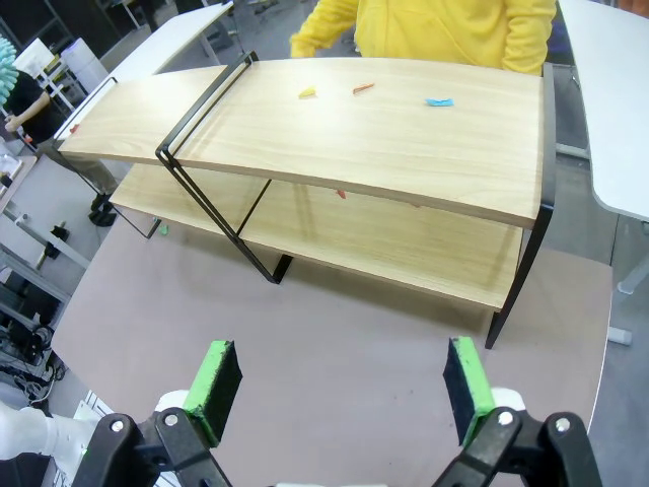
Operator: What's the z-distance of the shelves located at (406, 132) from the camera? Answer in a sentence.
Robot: Along the camera's viewing axis, the shelves located at (406, 132) is 321mm out.
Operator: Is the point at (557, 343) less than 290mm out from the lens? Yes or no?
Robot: no
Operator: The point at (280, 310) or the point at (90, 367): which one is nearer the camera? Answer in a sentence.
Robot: Of the point at (280, 310) and the point at (90, 367), the camera is closer to the point at (280, 310).
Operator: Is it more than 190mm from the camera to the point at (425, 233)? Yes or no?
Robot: yes
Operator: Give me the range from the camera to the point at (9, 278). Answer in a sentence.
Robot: Measured from the camera, the point at (9, 278) is 1740mm away.
